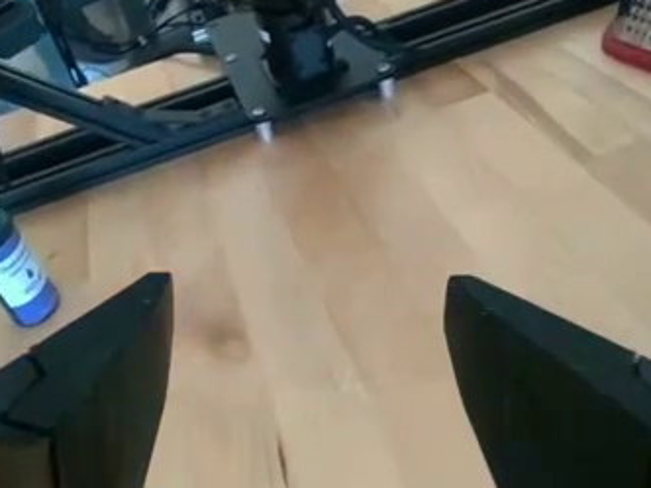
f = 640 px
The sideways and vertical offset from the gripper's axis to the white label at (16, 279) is 6.4 inches left and 5.3 inches down.
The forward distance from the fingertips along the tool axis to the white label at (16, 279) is 10.3 inches.
